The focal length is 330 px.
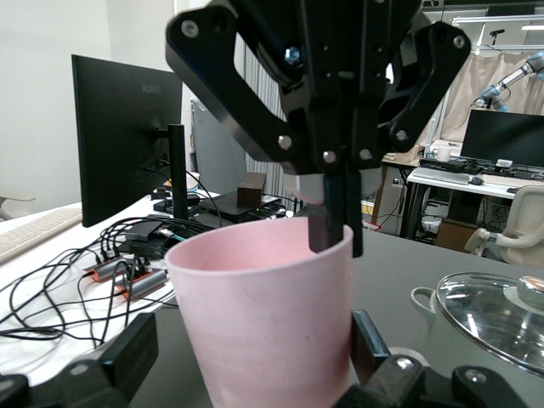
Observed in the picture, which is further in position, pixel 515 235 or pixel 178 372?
pixel 515 235

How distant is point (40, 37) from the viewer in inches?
74.15

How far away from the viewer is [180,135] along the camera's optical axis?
0.85 metres

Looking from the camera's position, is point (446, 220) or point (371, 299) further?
point (446, 220)

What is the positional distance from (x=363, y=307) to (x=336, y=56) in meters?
0.66

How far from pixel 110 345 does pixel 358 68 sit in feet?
0.47

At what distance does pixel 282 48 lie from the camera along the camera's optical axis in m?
0.13

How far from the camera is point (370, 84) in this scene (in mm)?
132

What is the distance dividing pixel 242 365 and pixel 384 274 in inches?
31.23

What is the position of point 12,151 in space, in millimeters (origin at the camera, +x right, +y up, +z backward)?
(-1488, 316, -1850)

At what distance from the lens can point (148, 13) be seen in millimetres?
2060

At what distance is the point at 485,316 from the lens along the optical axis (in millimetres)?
451

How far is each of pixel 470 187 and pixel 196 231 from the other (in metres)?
1.68

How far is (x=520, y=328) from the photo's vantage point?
16.70 inches

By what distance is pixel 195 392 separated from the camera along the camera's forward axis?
47.5cm

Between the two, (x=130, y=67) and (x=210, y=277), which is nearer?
(x=210, y=277)

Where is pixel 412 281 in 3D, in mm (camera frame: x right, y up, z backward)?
(343, -185, -815)
